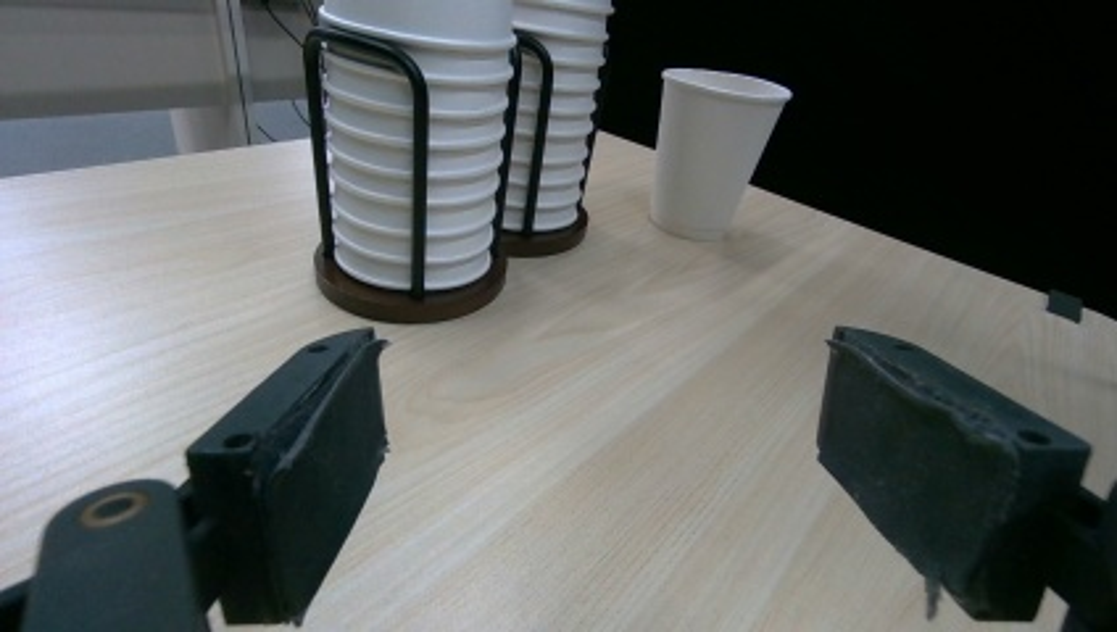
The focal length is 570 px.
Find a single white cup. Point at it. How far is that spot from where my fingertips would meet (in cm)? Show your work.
Where the fingertips would meet: pixel (607, 354), depth ≈ 11.4 cm
Single white cup: pixel (712, 148), depth ≈ 38.5 cm
Forward = object depth - fingertip depth = 38.5 - 11.4 = 27.1 cm
Right of the fingertips ≈ 9.4 cm
Down from the fingertips ≈ -12.0 cm
Total distance = √(forward² + right² + down²) = √(27.1² + 9.4² + (-12.0)²) = 31.1 cm
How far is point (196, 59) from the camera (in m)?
1.41
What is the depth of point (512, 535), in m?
0.20
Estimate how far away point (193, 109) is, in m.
1.55
